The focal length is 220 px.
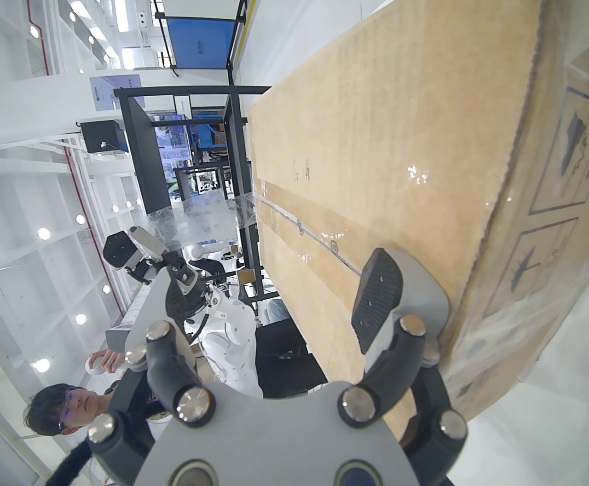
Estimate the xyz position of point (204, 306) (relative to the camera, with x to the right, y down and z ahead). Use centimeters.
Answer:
(-13.6, 10.6, 38.4)

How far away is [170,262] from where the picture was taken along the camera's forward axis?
13.06 inches

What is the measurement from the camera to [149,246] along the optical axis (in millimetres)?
316

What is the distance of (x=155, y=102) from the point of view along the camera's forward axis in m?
3.686

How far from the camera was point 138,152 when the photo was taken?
2.312 ft

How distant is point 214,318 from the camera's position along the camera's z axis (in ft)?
1.313

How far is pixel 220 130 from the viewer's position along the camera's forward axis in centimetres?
390.7

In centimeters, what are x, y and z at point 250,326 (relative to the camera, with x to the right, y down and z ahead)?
(-6.5, 16.2, 43.6)

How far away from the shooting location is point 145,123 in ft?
2.828

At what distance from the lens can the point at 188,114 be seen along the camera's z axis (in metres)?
3.644

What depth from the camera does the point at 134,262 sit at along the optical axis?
338mm

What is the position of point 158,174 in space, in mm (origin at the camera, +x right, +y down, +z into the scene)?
(-537, -306, 938)
